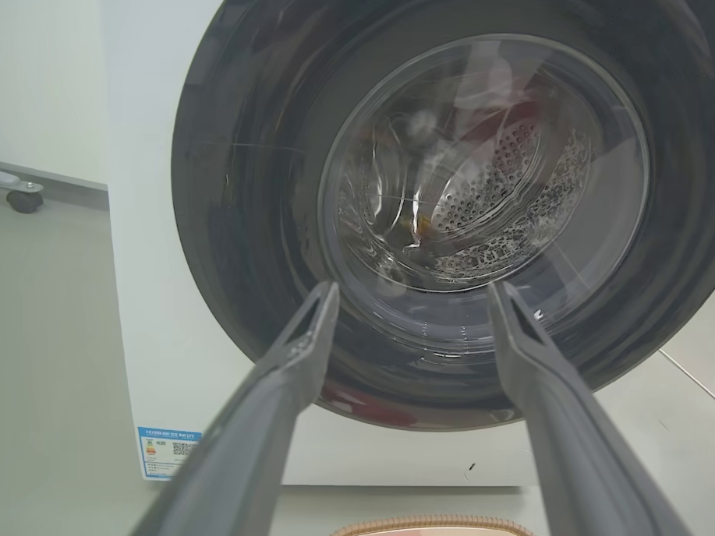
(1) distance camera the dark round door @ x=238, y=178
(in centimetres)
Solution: 28.9 cm.
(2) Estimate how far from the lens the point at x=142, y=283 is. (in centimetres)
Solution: 36.3 cm.
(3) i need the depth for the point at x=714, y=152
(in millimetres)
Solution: 260 mm.
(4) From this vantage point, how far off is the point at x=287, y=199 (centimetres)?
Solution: 30.9 cm.
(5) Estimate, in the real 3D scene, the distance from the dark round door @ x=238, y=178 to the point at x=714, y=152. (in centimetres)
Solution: 37.0 cm.
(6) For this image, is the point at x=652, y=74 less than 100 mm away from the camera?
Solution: No.
